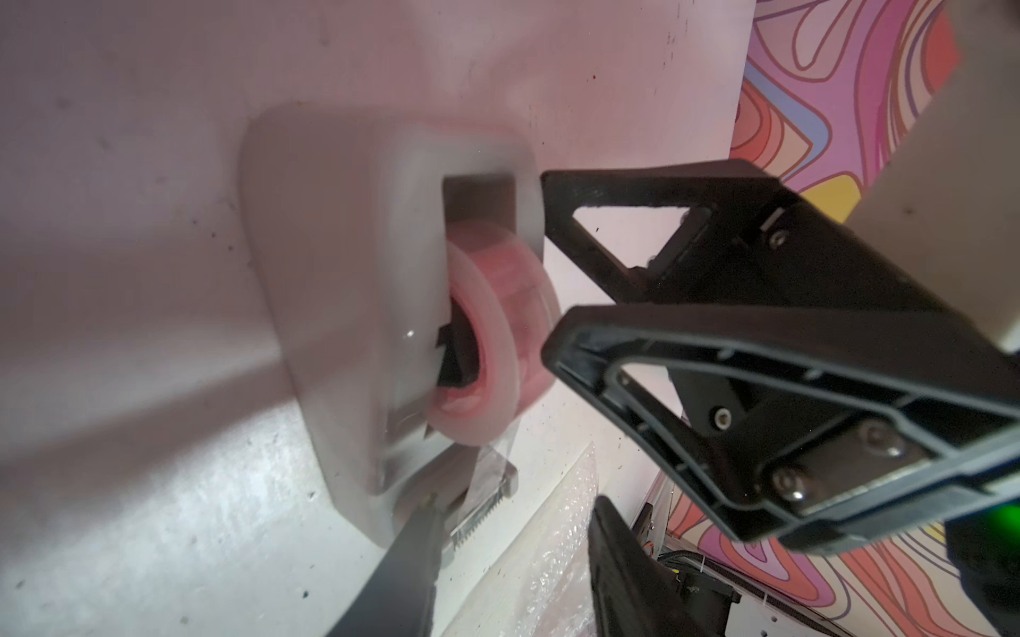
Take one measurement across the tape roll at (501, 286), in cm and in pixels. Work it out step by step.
Physical span ≈ 4.8 cm
Edge pixels: (484, 444), (508, 231)
Span in the image = √((508 - 484)² + (444 - 231)²) = 214 px
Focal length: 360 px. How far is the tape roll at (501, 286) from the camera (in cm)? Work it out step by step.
Distance = focal length · physical span / span in the image = 360 · 4.8 / 214 = 8.1 cm
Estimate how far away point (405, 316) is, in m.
0.07
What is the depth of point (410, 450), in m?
0.09
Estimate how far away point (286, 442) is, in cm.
10.1
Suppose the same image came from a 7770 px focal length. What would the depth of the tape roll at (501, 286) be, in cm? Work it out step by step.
Distance = focal length · physical span / span in the image = 7770 · 4.8 / 214 = 174.3 cm
